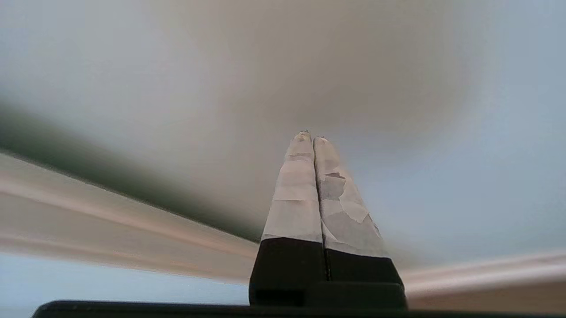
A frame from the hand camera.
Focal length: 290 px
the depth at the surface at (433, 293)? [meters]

0.73 meters

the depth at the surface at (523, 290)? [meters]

0.70 meters

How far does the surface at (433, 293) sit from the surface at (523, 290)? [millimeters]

215 millimeters

